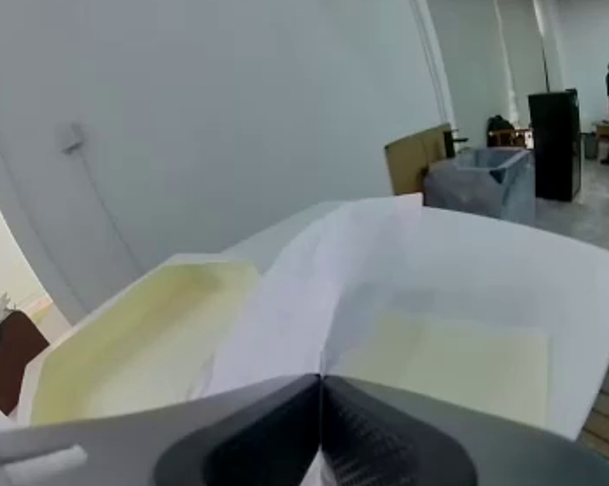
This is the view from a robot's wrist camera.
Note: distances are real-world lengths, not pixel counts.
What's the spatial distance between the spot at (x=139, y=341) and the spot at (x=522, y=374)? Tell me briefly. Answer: Around 44.3 centimetres, point to point.
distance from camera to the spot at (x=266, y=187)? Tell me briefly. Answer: Approximately 113.9 centimetres.
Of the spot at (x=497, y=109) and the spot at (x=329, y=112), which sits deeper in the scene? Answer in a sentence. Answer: The spot at (x=497, y=109), it's more distant.
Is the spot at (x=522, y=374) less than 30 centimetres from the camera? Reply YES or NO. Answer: YES.
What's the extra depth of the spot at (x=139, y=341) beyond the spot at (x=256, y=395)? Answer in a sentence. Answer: It's 25.1 centimetres farther away.
